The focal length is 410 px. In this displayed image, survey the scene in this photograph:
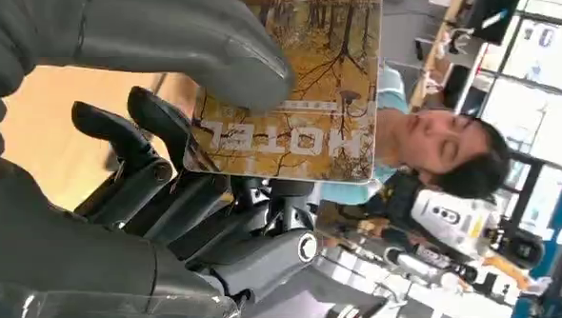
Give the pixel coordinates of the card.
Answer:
[300, 62]

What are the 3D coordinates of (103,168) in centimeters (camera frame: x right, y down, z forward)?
(-24.0, 1.3, 55.8)

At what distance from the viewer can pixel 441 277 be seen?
197.7cm

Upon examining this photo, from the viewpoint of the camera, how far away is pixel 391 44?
249.0 cm

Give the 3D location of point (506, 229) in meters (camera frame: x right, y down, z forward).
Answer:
(1.081, 0.341, 1.964)

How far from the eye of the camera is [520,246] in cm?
192.9

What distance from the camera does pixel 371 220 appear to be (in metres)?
2.09

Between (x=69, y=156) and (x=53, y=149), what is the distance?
2.5 centimetres

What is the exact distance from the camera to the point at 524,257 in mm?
1915

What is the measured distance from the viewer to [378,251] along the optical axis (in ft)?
6.85

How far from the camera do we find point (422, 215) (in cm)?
197.3

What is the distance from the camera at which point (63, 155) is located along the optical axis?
0.50 metres
